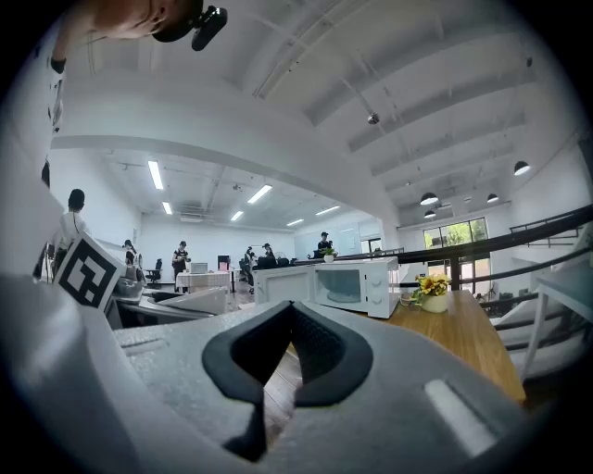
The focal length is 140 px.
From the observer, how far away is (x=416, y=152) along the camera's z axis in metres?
2.760

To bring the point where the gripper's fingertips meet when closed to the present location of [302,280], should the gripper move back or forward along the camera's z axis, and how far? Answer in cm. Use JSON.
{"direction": "forward", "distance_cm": 67.9}

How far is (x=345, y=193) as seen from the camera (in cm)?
265.5

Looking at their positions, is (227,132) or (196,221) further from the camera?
(196,221)

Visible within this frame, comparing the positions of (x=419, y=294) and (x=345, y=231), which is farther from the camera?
(x=345, y=231)

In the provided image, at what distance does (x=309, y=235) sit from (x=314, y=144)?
3430 millimetres

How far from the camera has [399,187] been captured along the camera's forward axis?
13.063 feet

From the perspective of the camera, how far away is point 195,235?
493.9 centimetres

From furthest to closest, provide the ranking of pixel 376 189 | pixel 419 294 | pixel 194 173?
pixel 376 189, pixel 194 173, pixel 419 294

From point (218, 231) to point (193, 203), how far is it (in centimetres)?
151.8

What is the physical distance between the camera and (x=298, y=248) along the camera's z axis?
17.749ft

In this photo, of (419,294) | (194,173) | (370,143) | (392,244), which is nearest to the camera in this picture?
(419,294)

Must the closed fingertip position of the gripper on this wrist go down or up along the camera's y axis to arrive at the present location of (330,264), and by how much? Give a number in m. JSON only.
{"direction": "down", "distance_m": 0.104}

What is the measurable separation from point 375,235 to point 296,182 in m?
4.032

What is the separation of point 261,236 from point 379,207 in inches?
176.98

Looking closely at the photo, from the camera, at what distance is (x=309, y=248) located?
520.9 cm

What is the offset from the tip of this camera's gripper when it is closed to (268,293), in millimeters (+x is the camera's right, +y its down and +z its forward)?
(-126, 228, 537)

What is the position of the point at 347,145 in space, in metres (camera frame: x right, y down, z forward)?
(1.316, -2.282, 3.067)

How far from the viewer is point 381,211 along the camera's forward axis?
152.20 inches

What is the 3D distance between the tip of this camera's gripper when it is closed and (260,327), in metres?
0.038

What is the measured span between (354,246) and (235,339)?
5414mm

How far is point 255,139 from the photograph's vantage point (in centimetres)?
155.3

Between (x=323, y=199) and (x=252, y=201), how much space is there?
251.3cm

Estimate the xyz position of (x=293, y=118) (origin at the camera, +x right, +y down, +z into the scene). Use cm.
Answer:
(-4.5, -211.6, 207.6)

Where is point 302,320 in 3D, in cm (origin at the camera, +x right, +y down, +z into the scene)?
(0.5, 5.9, 8.8)

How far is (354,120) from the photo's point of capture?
2.282 m
